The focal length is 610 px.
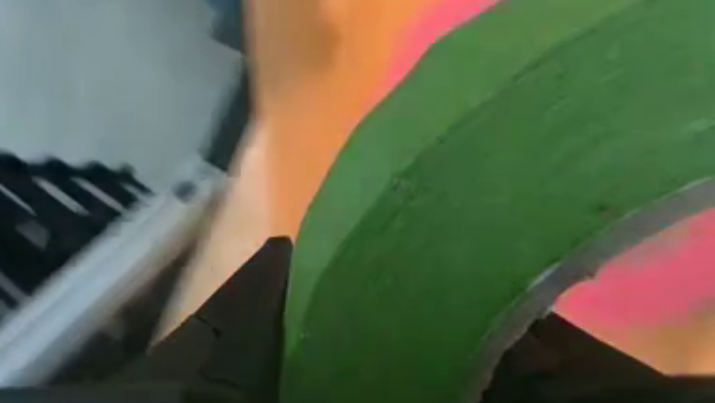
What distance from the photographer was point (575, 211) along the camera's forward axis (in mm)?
63

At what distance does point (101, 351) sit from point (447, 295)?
26.3 centimetres

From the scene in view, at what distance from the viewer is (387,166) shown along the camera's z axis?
6.6 cm

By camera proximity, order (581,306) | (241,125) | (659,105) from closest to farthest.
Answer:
(659,105) → (581,306) → (241,125)

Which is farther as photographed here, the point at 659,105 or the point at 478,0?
the point at 478,0

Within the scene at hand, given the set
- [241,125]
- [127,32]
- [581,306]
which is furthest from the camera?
[127,32]

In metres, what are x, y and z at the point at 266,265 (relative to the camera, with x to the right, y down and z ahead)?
(-0.014, 0.009, 0.089)

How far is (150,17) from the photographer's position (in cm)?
120.1

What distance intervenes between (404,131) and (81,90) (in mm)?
1369

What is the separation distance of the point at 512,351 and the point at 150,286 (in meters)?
0.225

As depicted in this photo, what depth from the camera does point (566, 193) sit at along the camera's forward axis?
0.206 feet

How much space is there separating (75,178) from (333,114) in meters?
0.272

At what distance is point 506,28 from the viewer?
0.224ft

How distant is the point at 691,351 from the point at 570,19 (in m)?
0.194

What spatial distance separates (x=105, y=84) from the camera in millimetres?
1244

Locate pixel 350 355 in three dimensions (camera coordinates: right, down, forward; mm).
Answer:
(-1, 17, 69)

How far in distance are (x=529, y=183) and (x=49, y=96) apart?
1.452 metres

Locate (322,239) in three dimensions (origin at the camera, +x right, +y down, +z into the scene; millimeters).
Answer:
(-4, 4, 71)

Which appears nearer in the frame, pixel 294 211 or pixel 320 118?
pixel 294 211

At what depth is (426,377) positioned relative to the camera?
0.069 meters

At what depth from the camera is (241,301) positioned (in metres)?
0.077

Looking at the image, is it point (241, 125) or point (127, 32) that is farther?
point (127, 32)

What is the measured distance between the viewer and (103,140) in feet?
4.097
